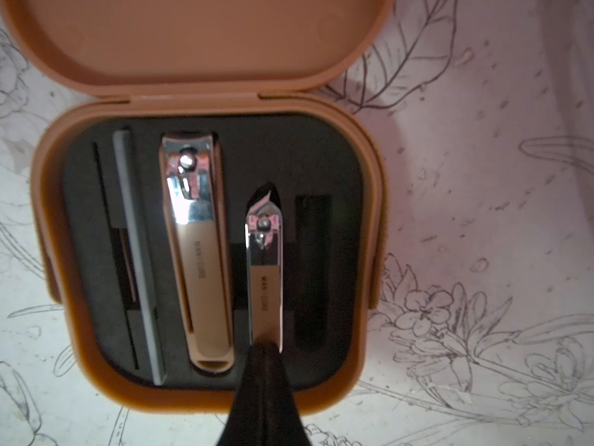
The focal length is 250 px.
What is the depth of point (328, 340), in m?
0.10
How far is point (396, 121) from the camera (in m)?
0.09
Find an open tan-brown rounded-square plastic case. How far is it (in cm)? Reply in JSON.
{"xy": [212, 389], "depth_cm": 10.2}
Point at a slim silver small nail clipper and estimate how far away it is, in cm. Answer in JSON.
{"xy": [265, 275], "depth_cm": 8.6}
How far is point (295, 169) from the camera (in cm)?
8.1
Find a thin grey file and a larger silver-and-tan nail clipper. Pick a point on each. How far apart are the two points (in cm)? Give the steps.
Thin grey file: at (137, 248), depth ≈ 8.5 cm
Larger silver-and-tan nail clipper: at (196, 248), depth ≈ 8.3 cm
Difference across the image ≈ 2.0 cm
Depth difference = 8.5 − 8.3 = 0.2 cm
Total distance = √(difference across the image² + depth difference²) = √(2.0² + 0.2²) = 2.0 cm
